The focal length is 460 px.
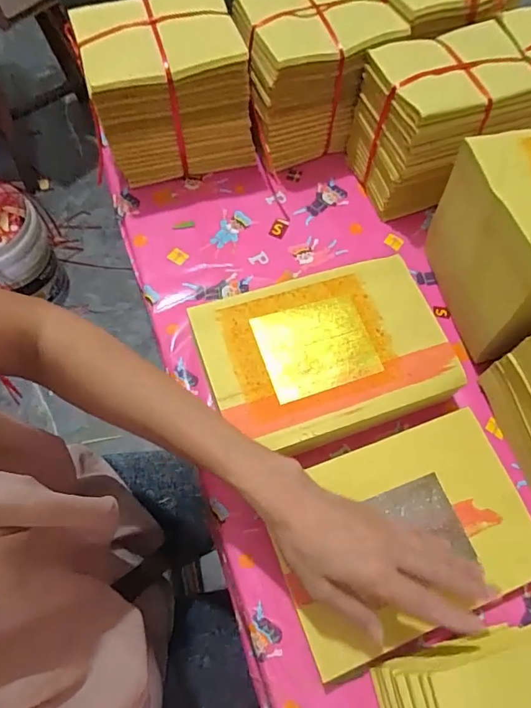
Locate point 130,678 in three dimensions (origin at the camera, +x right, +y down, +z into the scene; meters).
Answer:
(-0.090, 0.218, 0.301)

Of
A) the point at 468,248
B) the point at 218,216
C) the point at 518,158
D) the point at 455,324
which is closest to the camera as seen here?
the point at 518,158

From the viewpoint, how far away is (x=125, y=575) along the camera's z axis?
43.9cm

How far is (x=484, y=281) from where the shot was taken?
450mm

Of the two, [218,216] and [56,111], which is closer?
[218,216]

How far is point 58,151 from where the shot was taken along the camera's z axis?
167.6 cm

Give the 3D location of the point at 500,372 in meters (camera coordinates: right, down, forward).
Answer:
(0.232, 0.019, 0.442)

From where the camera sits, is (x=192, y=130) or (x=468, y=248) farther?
(x=192, y=130)

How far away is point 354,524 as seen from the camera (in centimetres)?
32.4

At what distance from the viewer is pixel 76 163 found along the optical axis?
1.69 meters

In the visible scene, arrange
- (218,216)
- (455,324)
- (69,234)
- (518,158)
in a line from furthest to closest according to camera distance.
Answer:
(69,234), (218,216), (455,324), (518,158)

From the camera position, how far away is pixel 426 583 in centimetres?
31.5

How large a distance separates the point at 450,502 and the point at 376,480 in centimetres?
7.1

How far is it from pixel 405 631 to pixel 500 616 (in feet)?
0.30

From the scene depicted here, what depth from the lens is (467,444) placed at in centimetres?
43.2

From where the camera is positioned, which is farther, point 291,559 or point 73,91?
point 73,91

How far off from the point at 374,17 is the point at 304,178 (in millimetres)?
189

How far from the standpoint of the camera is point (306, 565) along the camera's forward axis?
0.31 metres

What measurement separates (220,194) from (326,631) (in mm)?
495

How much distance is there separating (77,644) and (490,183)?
46.8 centimetres

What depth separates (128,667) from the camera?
0.31m

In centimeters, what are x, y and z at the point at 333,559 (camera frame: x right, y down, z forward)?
(4.7, 14.1, 30.6)

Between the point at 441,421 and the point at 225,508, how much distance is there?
224 mm
